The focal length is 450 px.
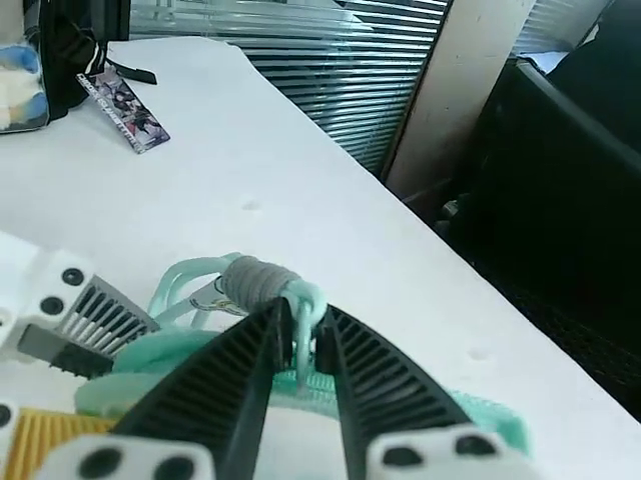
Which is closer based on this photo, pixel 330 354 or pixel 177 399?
pixel 177 399

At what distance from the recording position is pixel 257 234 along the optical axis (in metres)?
0.443

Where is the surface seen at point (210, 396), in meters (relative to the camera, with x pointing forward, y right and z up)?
(0.089, -0.023, -0.031)

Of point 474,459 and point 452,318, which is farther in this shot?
point 452,318

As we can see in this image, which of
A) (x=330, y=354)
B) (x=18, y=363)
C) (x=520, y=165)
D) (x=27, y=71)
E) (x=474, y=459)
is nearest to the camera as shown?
(x=474, y=459)

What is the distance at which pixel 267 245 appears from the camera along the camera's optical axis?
17.26 inches

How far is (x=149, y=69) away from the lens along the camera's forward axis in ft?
1.872

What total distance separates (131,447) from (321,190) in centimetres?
45.9

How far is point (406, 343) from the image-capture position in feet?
1.359

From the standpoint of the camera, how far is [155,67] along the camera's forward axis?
57.7 centimetres

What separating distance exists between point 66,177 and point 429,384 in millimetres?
415

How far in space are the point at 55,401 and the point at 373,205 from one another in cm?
36.4

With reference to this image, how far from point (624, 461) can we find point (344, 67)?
3.073 ft

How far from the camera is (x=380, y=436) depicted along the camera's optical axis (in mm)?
81

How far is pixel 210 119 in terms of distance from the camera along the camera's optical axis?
1.784ft

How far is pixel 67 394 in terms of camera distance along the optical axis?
28.9 centimetres

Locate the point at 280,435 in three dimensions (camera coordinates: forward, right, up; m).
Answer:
(0.321, -0.034, -0.139)

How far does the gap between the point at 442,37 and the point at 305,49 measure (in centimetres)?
47.8

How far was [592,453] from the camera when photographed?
15.76 inches

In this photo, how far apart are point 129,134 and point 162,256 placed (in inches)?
6.01

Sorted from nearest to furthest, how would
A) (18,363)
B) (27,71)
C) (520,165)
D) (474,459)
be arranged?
(474,459)
(18,363)
(27,71)
(520,165)

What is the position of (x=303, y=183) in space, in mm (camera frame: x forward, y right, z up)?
(521, -29, 66)

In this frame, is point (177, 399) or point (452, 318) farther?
point (452, 318)
